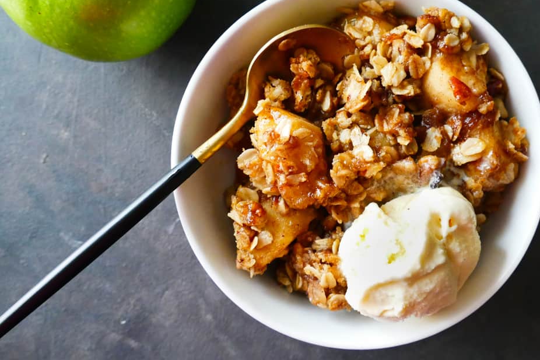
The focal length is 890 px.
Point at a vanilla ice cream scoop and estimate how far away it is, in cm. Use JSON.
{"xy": [410, 254], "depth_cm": 32.2}
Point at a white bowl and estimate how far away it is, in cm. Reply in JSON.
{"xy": [221, 168], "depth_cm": 36.7}
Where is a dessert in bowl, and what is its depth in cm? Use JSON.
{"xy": [460, 152], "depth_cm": 33.6}
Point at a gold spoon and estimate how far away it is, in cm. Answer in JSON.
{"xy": [280, 68], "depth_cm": 35.7}
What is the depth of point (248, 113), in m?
0.35
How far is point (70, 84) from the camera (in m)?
0.40
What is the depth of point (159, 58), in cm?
40.0
